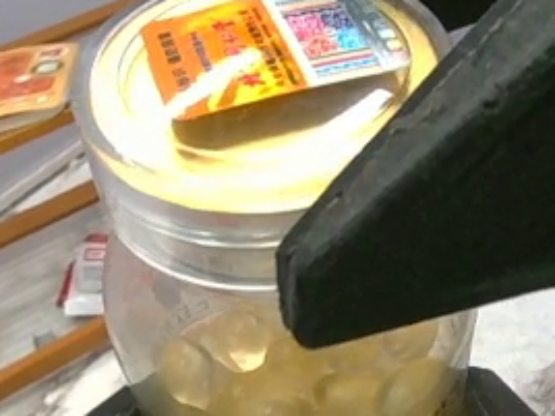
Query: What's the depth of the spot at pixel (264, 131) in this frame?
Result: 8.0 cm, roughly.
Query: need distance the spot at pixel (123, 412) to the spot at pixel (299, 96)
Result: Close to 6.1 cm.
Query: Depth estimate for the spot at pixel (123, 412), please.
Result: 11.9 cm, roughly.
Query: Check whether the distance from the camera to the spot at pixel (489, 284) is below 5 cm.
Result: no
